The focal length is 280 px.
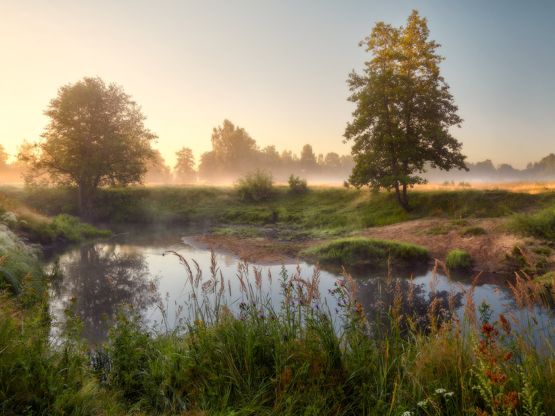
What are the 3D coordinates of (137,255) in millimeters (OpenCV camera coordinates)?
(-7222, 2485, 15004)

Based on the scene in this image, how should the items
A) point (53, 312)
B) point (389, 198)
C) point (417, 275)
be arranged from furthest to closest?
point (389, 198) > point (417, 275) > point (53, 312)

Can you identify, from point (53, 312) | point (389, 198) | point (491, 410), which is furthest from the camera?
point (389, 198)

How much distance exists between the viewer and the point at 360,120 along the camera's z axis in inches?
761

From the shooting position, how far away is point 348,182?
21.1 metres

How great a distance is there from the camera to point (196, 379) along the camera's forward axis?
12.2 ft

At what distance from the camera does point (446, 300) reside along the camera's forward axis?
8040mm

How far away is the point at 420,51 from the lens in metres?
18.6

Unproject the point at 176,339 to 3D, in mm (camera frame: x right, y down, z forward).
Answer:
(-1669, 2187, 4804)

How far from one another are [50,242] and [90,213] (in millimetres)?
10958

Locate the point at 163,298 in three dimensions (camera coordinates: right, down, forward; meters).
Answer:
(-3.44, 2.76, 8.80)

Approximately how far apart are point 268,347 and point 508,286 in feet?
31.6

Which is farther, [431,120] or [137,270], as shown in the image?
[431,120]

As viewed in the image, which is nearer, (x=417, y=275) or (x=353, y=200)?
(x=417, y=275)

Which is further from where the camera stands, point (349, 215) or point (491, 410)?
point (349, 215)

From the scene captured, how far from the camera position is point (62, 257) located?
1448 cm

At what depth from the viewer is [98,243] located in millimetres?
18322

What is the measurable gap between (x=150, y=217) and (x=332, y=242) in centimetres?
2060

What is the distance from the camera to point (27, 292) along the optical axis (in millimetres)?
5214

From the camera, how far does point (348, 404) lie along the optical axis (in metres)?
3.08

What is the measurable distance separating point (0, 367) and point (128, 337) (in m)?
1.63

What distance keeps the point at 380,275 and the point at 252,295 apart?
787 centimetres

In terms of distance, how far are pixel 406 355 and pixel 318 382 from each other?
51.2 inches
